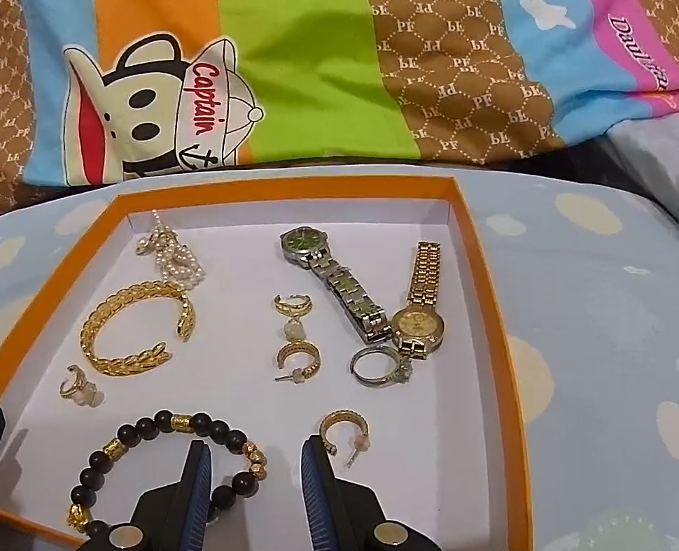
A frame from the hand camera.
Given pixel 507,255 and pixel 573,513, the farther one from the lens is pixel 507,255.
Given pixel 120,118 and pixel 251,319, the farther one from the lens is pixel 120,118.
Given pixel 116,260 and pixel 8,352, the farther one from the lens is pixel 116,260.
